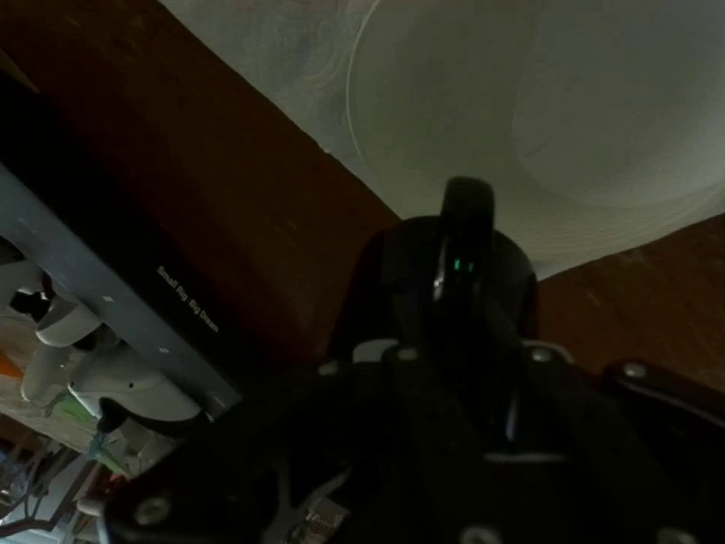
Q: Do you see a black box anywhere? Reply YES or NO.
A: YES.
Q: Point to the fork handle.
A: Fork handle not visible.
